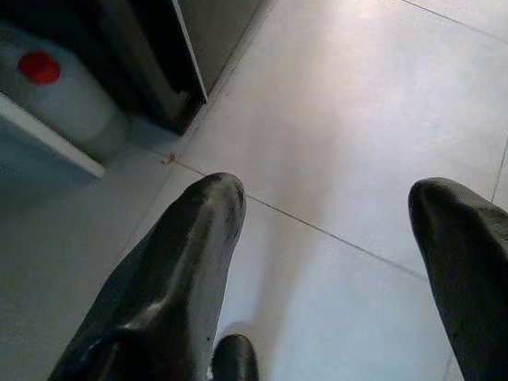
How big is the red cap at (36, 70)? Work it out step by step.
Physical size ≈ 3.9 cm
Opposite edges: (28, 79), (50, 57)
Size in pixels = √((50 − 28)² + (79 − 57)²) = 31 px
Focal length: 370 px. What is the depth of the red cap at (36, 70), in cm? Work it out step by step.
Distance from the camera = focal length × physical size / size in pixels = 370 × 3.9 / 31 = 46.5 cm
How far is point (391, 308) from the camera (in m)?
0.672
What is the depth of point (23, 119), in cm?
47.4
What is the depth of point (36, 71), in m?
0.487
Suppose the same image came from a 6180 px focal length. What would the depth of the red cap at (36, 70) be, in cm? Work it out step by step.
Distance from the camera = focal length × physical size / size in pixels = 6180 × 3.9 / 31 = 777.5 cm
